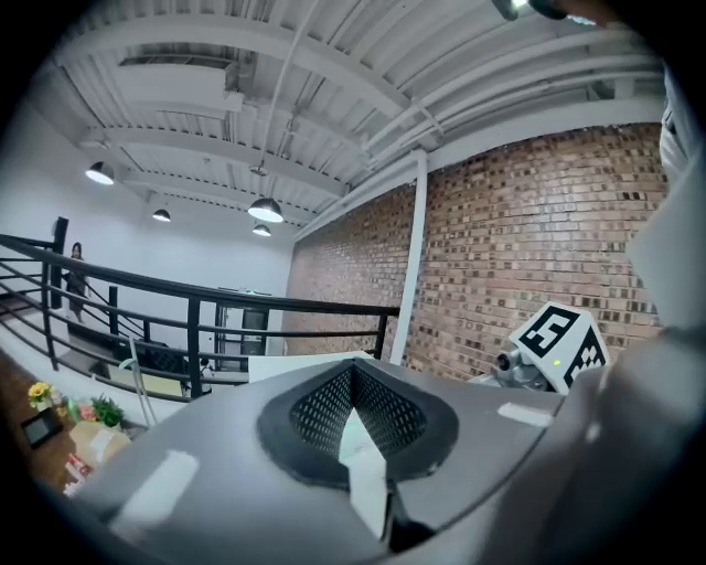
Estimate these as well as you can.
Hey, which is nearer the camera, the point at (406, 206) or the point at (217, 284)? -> the point at (406, 206)
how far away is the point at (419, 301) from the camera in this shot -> 1.38 m
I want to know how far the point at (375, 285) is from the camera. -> 1.91 m
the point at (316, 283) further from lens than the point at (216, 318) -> no
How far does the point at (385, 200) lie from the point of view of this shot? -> 2.00 m
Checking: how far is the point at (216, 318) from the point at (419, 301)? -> 6.48 m
